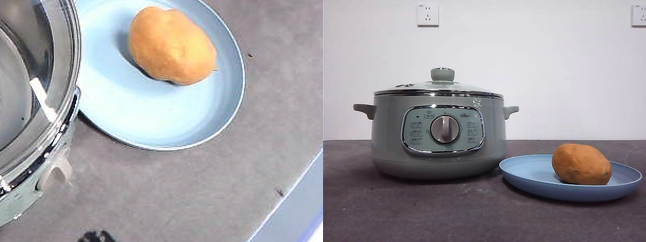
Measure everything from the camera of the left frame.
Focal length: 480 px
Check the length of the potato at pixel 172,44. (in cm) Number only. 9.4
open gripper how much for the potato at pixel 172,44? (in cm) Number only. 6.7
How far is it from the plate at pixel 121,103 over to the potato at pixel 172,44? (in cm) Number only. 7.5
